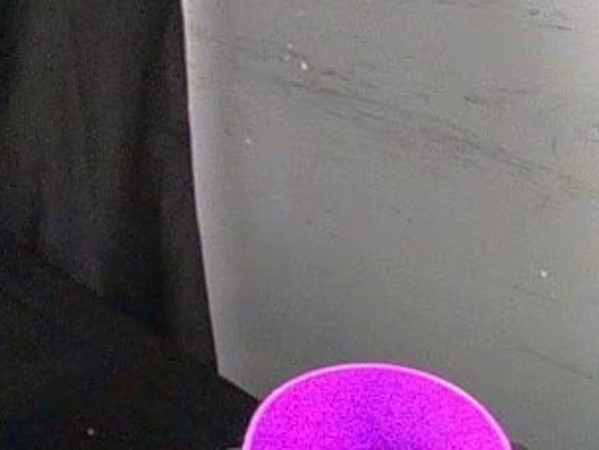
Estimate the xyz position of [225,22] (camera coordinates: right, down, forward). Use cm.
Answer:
(-9.0, -24.9, 94.6)

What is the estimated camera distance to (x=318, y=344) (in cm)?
101.5

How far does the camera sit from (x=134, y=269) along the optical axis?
3.322 feet

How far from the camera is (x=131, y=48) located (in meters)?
0.908

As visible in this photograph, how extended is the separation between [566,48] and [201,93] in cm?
50.0

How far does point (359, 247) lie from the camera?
90.7 centimetres

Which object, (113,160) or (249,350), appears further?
(249,350)

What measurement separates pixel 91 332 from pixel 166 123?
0.316 meters

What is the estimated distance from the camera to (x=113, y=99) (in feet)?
3.072

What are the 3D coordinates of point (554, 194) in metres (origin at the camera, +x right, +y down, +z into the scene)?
(0.239, -0.029, 0.720)

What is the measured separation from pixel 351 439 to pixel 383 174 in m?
0.699

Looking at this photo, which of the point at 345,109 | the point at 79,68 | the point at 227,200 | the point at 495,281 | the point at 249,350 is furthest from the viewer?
the point at 249,350

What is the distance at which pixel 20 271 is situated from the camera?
792mm

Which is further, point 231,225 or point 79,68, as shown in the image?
point 231,225

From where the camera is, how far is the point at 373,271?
0.905 meters

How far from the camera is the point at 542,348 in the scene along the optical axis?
782 mm

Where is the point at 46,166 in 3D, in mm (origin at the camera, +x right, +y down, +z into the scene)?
(-309, -72, 953)

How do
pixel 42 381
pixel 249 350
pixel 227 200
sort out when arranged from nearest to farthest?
pixel 42 381 < pixel 227 200 < pixel 249 350

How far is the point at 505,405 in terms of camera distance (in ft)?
2.747

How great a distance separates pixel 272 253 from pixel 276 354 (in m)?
0.154

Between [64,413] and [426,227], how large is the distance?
41.5 cm

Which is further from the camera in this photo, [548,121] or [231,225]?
[231,225]

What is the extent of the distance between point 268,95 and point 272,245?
0.651 ft
